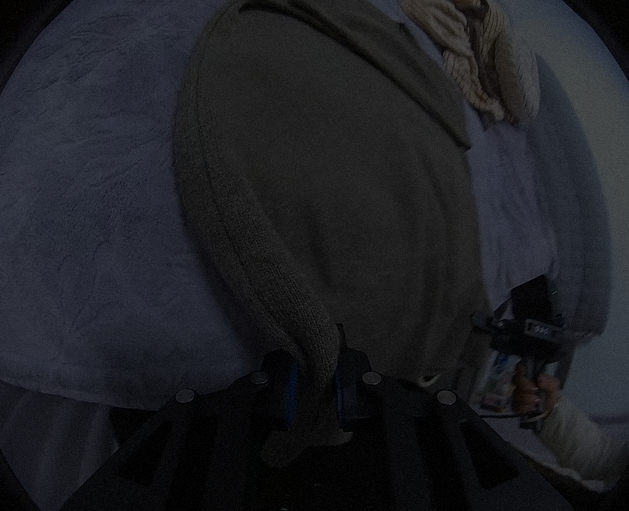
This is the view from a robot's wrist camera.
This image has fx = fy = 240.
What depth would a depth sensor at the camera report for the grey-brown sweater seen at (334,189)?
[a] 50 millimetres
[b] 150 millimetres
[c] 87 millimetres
b
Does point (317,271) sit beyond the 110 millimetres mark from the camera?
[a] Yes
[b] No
a
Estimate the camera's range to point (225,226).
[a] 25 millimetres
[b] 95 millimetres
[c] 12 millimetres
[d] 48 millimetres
b
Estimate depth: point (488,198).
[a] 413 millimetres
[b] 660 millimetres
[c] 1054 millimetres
a
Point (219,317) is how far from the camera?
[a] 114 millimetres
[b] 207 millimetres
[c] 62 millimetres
a
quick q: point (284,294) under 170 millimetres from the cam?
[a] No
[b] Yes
b
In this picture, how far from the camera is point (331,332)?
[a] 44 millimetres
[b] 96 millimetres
b
